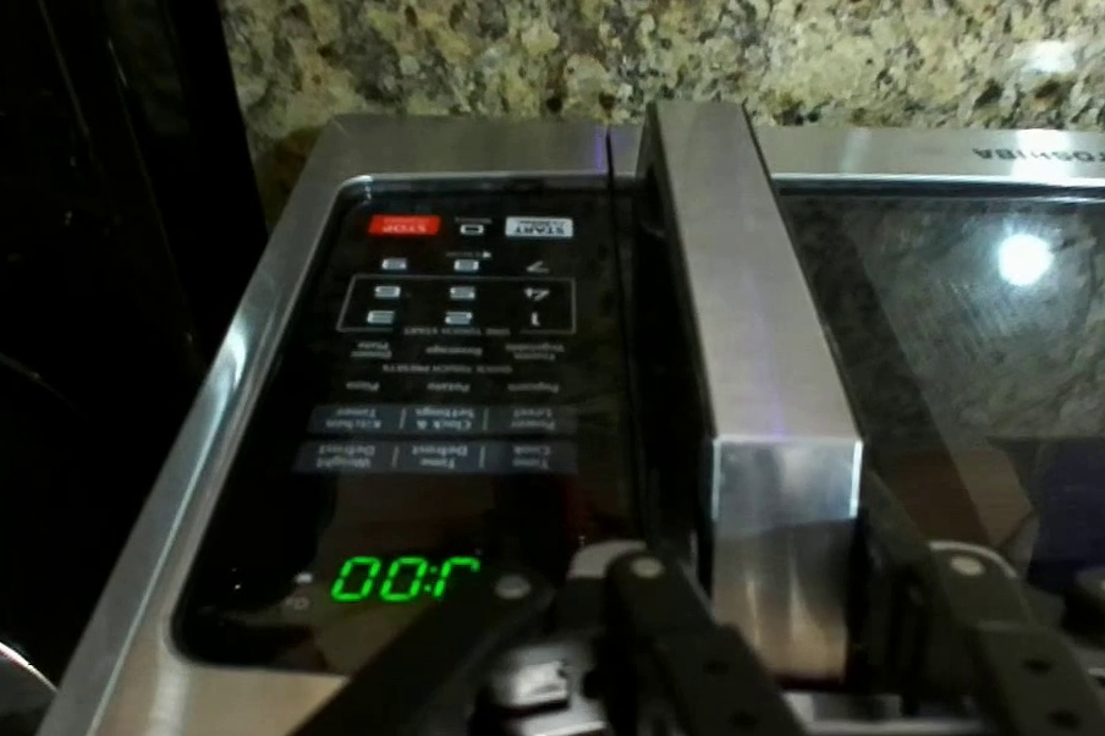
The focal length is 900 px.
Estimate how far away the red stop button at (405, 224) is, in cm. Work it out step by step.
Real size ≈ 2.0 cm
Edge pixels: (369, 224), (439, 224)
Size in the image = 439 - 369 = 70 px
Distance from the camera = focal length × real size / size in the image = 900 × 2.0 / 70 = 25.7 cm
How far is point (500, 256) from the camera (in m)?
0.25
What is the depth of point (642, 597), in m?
0.12
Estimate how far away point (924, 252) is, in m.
0.26
